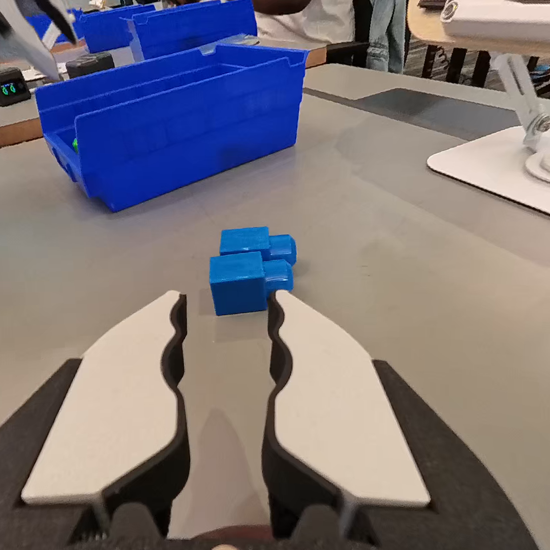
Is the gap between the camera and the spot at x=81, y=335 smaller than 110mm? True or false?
false
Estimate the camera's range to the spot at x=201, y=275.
approximately 299mm
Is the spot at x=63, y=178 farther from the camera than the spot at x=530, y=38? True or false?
true
